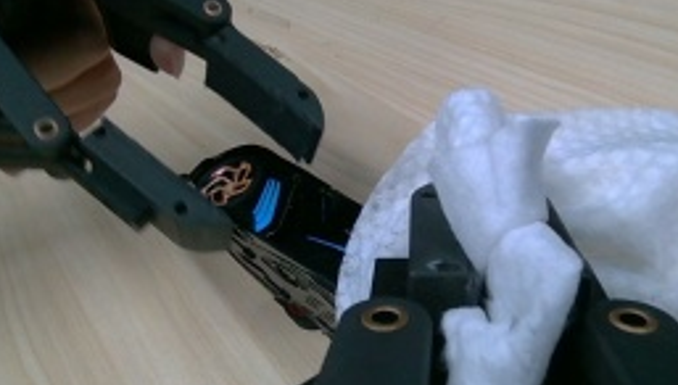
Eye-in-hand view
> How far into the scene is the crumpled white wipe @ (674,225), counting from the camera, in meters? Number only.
0.087
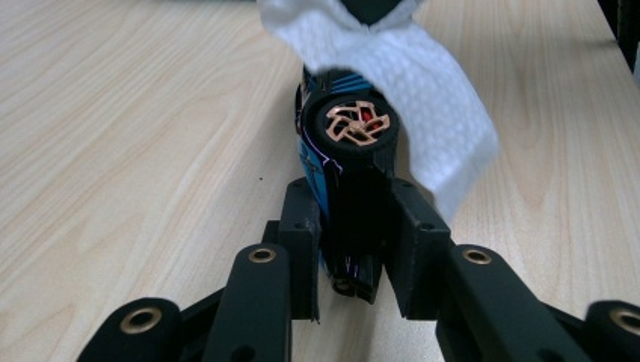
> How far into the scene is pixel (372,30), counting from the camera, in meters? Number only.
0.097
